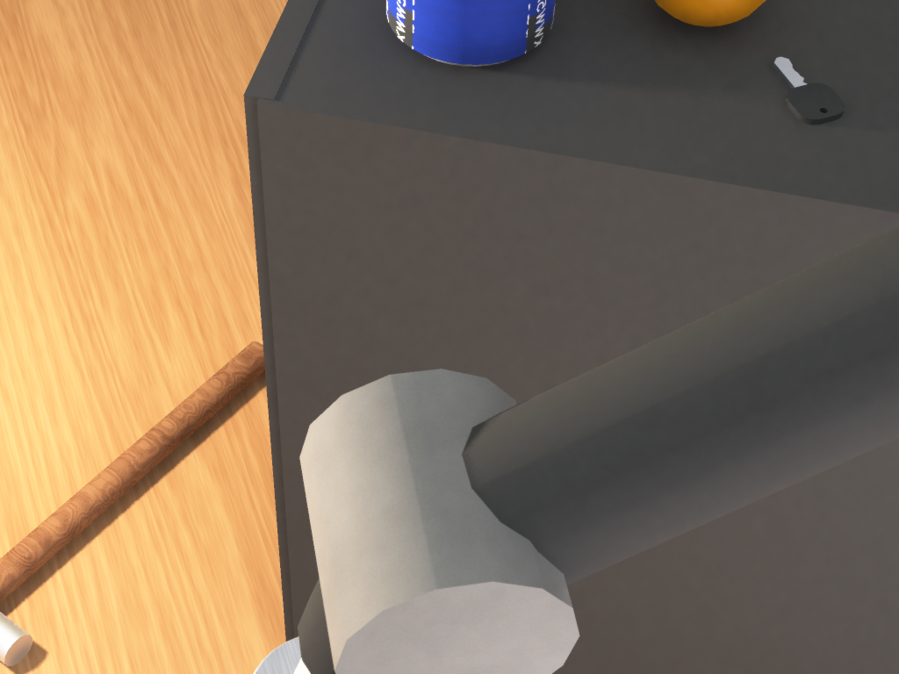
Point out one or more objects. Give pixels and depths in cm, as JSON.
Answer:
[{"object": "key", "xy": [809, 96], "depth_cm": 84.4}]

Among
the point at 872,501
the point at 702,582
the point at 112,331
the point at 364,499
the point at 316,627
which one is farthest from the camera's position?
the point at 112,331

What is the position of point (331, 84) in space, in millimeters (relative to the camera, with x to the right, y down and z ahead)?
(-59, -126, 845)

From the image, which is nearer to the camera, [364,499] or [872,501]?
[364,499]

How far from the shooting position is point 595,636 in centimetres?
111.8

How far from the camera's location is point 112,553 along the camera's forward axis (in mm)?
1296

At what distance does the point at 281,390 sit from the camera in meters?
0.999

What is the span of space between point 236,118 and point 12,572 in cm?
55.3

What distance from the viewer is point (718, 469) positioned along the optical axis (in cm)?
56.0

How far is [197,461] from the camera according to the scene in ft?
4.451

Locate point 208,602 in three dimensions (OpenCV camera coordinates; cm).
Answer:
(-18.1, 19.9, 126.9)

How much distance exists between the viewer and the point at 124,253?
4.947 ft

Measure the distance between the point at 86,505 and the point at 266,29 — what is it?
2.044 feet

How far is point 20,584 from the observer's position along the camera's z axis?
126.3 cm

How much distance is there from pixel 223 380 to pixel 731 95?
643 millimetres

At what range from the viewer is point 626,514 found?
1.862 ft

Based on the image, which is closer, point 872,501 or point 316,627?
point 316,627

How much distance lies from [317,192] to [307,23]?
0.088 meters
